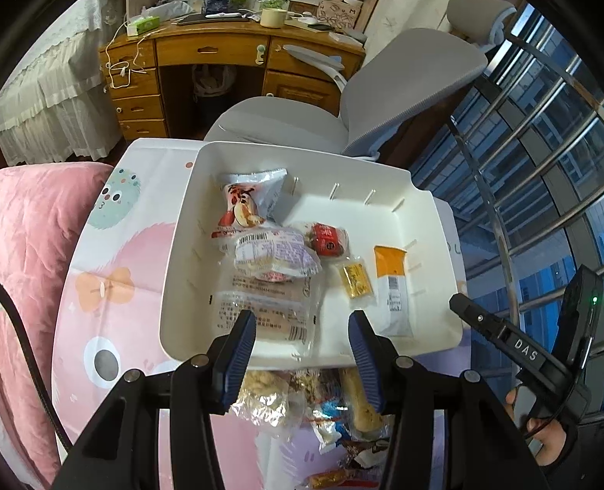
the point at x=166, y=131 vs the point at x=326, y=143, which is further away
point at x=166, y=131

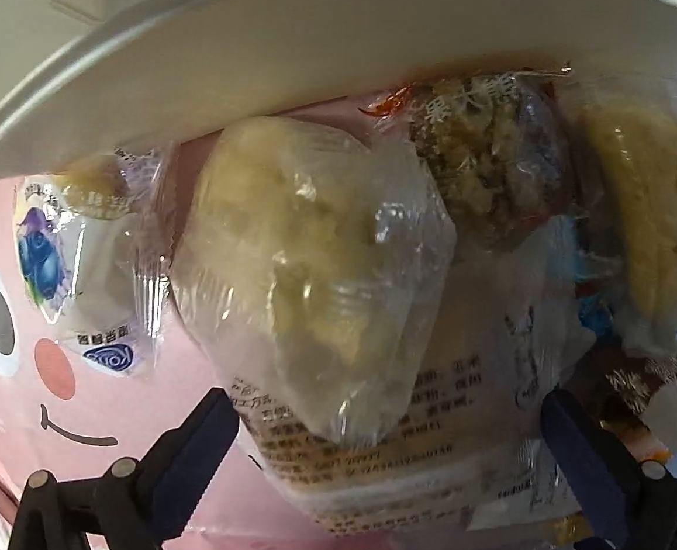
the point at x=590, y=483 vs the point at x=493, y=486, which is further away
point at x=493, y=486

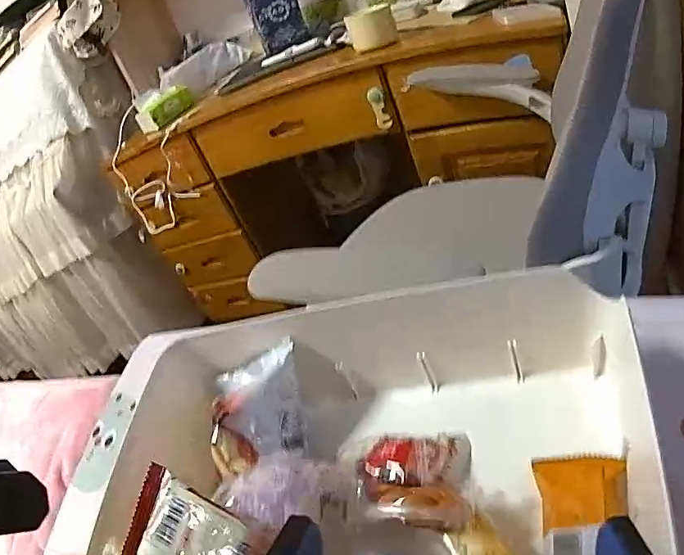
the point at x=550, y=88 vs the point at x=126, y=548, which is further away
point at x=550, y=88

